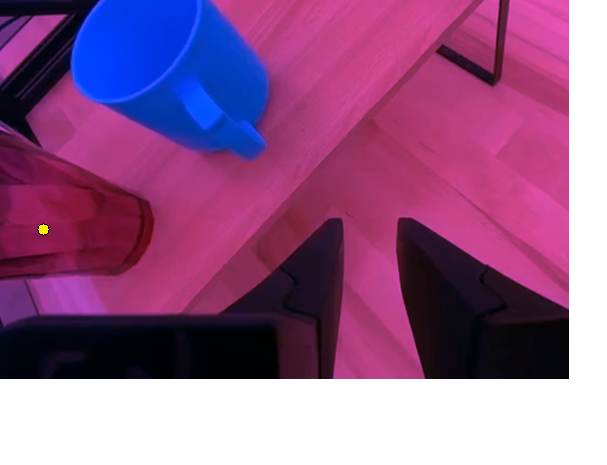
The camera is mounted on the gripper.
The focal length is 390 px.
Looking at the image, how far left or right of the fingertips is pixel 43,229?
The TCP must translate sideways to align with pixel 43,229, by 172 mm left.
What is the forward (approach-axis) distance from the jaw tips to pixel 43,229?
Moving straight along its axis, the tool tip reaches the level of pixel 43,229 after 86 mm.
